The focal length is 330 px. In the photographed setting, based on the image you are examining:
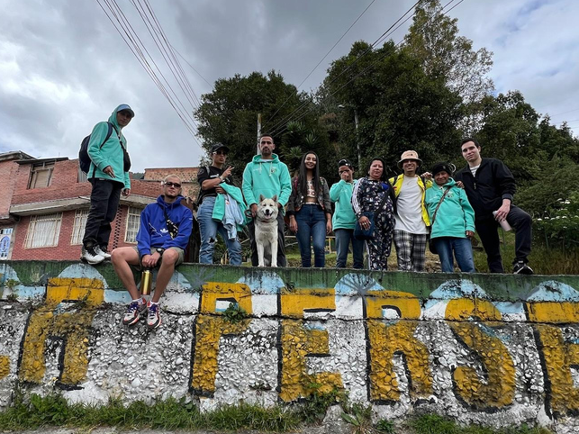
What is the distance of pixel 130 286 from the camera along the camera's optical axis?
2.90 meters

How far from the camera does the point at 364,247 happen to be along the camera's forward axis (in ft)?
14.7

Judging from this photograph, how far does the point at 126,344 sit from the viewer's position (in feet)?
9.51

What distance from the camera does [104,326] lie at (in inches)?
117

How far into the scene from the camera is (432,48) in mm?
19083

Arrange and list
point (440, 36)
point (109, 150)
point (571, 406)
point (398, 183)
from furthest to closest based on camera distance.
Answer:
point (440, 36)
point (398, 183)
point (109, 150)
point (571, 406)

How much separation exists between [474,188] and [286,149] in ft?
49.5

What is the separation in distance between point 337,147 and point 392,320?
1813cm

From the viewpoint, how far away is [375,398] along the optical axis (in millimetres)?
2810

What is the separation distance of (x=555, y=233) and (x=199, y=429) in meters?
10.2

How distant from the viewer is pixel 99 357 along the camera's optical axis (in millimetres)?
2872

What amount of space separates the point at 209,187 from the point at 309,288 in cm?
184

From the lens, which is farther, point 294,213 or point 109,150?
point 294,213

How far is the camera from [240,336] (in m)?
2.96

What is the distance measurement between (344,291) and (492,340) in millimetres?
1322

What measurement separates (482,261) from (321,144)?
40.7 feet

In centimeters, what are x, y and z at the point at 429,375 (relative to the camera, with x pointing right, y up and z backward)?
(119, -135, -288)

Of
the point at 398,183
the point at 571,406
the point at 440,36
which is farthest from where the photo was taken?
the point at 440,36

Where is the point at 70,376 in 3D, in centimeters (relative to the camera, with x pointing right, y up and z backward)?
(-192, -140, -282)

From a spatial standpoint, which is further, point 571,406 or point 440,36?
point 440,36

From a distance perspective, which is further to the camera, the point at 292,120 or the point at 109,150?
the point at 292,120

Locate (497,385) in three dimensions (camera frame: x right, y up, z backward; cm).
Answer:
(173, -141, -283)

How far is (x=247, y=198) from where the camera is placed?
4.25 m
